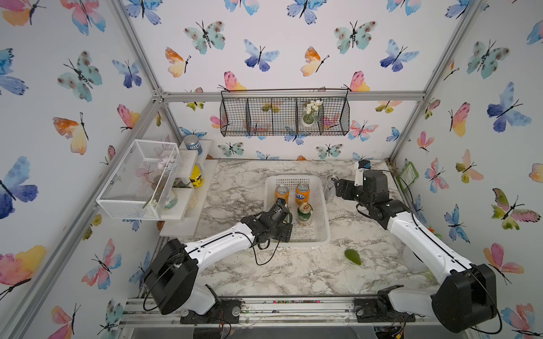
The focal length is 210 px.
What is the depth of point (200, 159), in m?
1.026
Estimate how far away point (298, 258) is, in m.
0.878
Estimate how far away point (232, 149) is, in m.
1.217
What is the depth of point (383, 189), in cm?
61.9
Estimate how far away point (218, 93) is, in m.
0.939
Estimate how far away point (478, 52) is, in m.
0.720
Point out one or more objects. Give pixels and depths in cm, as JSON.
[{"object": "white flowers in vase", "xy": [307, 119], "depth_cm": 97.4}, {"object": "green leaf", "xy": [351, 253], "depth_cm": 87.8}, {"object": "aluminium base rail", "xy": [379, 308], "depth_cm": 67.9}]
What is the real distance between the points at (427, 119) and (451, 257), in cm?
76.5
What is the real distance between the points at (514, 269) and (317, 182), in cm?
67.8
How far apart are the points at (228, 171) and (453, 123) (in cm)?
103.3
